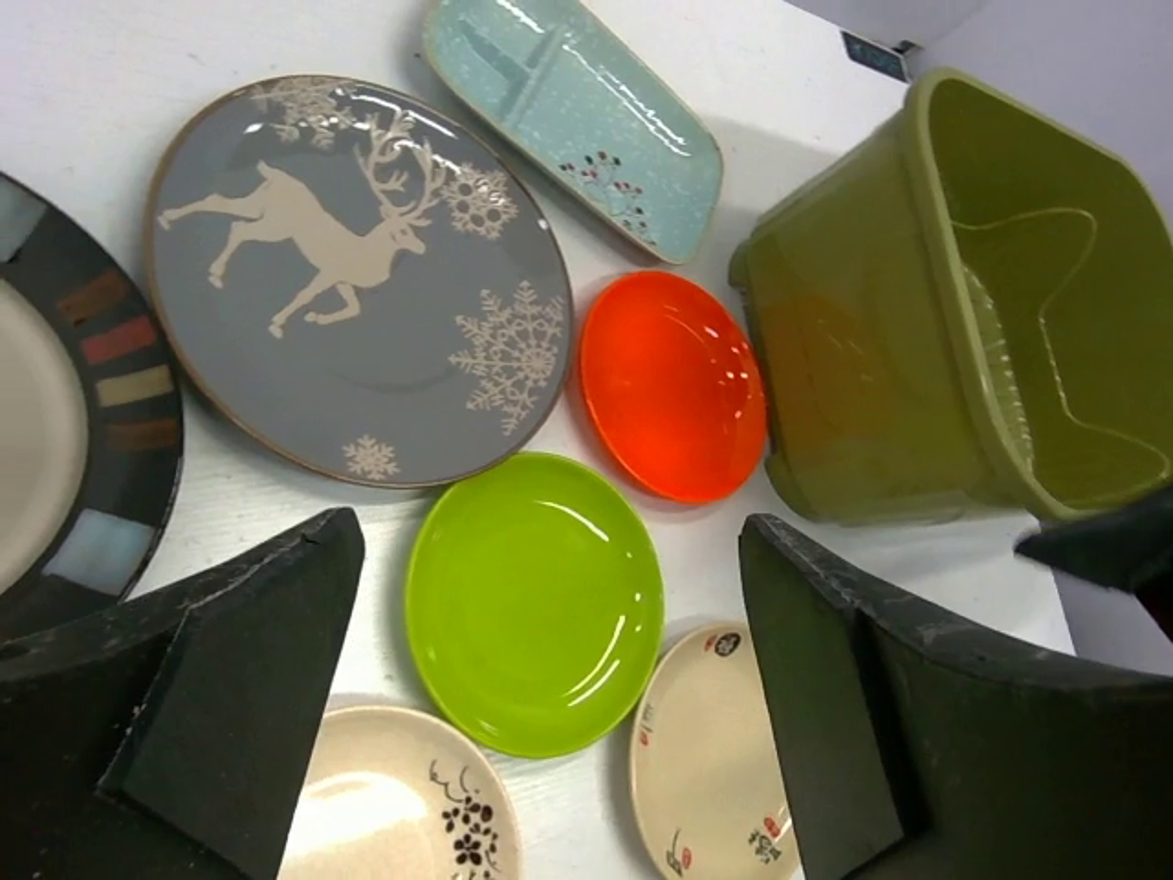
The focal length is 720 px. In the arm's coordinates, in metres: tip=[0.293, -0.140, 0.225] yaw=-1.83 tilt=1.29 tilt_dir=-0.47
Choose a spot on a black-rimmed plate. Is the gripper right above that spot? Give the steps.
Black-rimmed plate: at (65, 440)
Going straight down, the gripper lands at: (294, 614)
Gap right in the picture ≈ -0.096 m
Gap up in the picture ≈ 0.060 m
Picture right, in the arm's axes = (cos(yaw), sin(yaw)) = (cos(-1.83), sin(-1.83)) = (-0.256, -0.967)
Picture up, in the arm's axes = (-sin(yaw), cos(yaw)) = (0.967, -0.256)
Move = gap right · picture right + gap up · picture up = -0.096 · (-0.256, -0.967) + 0.060 · (0.967, -0.256) = (0.083, 0.077) m
Target = tip + move = (0.293, -0.140) + (0.083, 0.077) = (0.376, -0.063) m
Length of the move = √(0.083² + 0.077²) = 0.113 m
Lined up (within 0.02 m)? 0.113 ≥ 0.02, so no
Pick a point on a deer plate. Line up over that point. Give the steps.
Deer plate: at (349, 275)
Going straight down, the gripper lands at: (294, 614)
Gap right in the picture ≈ 0.004 m
Gap up in the picture ≈ 0.167 m
Picture right, in the arm's axes = (cos(yaw), sin(yaw)) = (cos(-1.83), sin(-1.83)) = (-0.256, -0.967)
Picture up, in the arm's axes = (-sin(yaw), cos(yaw)) = (0.967, -0.256)
Move = gap right · picture right + gap up · picture up = 0.004 · (-0.256, -0.967) + 0.167 · (0.967, -0.256) = (0.160, -0.047) m
Target = tip + move = (0.293, -0.140) + (0.160, -0.047) = (0.453, -0.187) m
Length of the move = √(0.160² + (-0.047)²) = 0.167 m
Lined up before the move (within 0.02 m)? 0.167 ≥ 0.02, so no
